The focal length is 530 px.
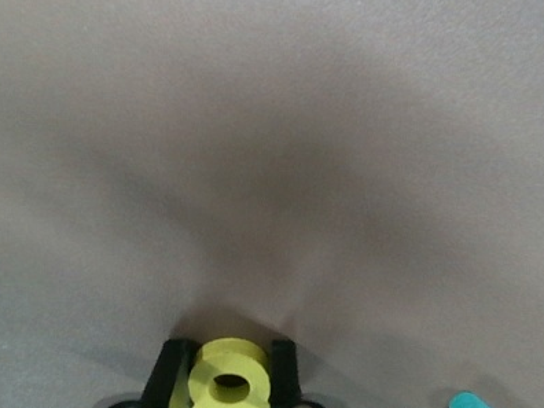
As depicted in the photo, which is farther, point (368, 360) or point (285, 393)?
point (368, 360)

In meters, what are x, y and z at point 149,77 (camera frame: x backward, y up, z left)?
(-0.130, 0.031, 0.031)

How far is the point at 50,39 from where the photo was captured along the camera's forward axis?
0.416 feet

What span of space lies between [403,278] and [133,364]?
0.274ft

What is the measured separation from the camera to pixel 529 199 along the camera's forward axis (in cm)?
14.1

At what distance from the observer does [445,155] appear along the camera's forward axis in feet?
0.449

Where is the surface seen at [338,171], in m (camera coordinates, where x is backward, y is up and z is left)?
(-0.139, 0.009, -0.017)

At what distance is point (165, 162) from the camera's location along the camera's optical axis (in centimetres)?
13.8

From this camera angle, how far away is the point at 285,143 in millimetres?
136

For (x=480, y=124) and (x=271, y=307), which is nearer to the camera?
(x=480, y=124)

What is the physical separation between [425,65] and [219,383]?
0.353ft

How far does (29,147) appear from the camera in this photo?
0.449 ft

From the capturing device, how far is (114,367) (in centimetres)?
16.2

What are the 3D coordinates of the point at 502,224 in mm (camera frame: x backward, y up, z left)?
(-144, -5, -62)

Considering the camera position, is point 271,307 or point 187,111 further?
point 271,307

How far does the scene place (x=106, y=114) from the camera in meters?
0.134

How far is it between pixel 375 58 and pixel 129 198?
0.240 ft

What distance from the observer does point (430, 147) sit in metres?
0.136

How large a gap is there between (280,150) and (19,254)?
3.11 inches

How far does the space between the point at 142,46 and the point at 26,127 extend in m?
0.038

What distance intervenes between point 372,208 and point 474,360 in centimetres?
5.8
